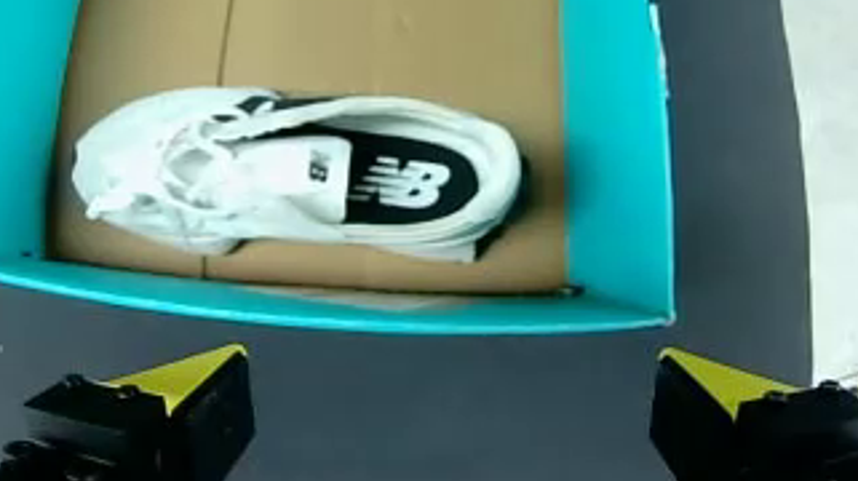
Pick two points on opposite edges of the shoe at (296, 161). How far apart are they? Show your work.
True size ≈ 7.8 cm
Endpoints: (294, 239), (299, 100)
Size in the image = sqrt((299 - 294)^2 + (239 - 100)^2) = 139 px
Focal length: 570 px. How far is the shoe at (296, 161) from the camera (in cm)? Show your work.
Depth = focal length * true size / size in the image = 570 * 7.8 / 139 = 32.0 cm
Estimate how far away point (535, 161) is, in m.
0.40
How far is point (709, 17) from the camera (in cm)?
44.4
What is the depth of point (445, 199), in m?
0.34
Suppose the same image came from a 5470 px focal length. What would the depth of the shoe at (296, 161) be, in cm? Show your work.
Depth = focal length * true size / size in the image = 5470 * 7.8 / 139 = 306.9 cm
